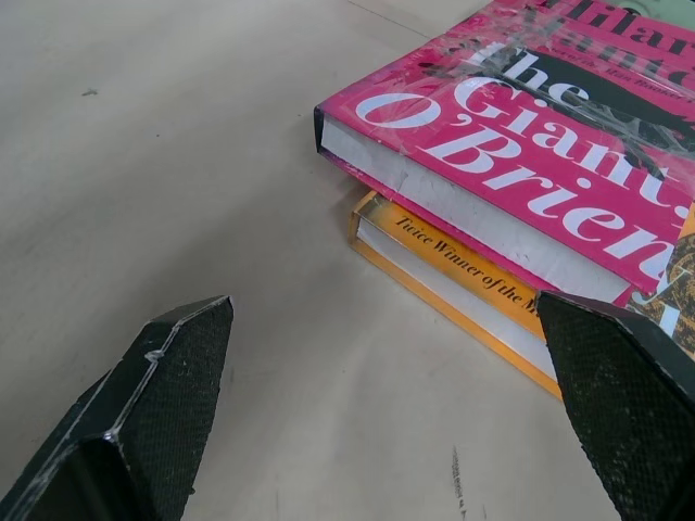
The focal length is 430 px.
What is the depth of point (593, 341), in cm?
7.8
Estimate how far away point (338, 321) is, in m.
0.197
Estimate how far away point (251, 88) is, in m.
0.271
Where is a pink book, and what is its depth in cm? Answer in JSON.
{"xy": [532, 147], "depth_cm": 19.3}
